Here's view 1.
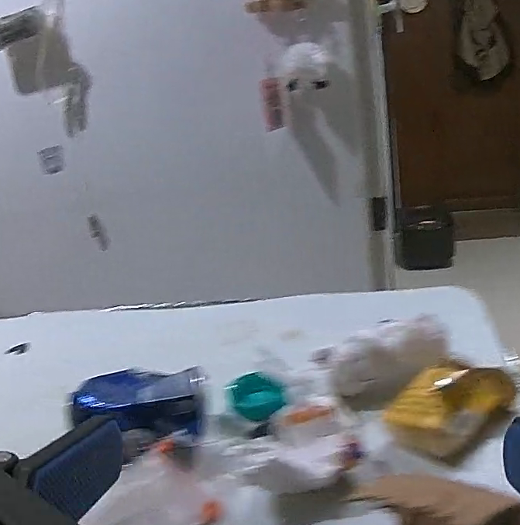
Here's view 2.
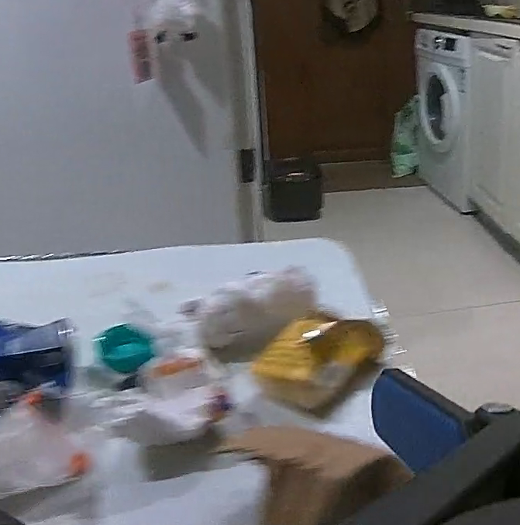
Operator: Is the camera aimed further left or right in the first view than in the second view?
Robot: left
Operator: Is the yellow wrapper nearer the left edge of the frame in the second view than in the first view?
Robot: yes
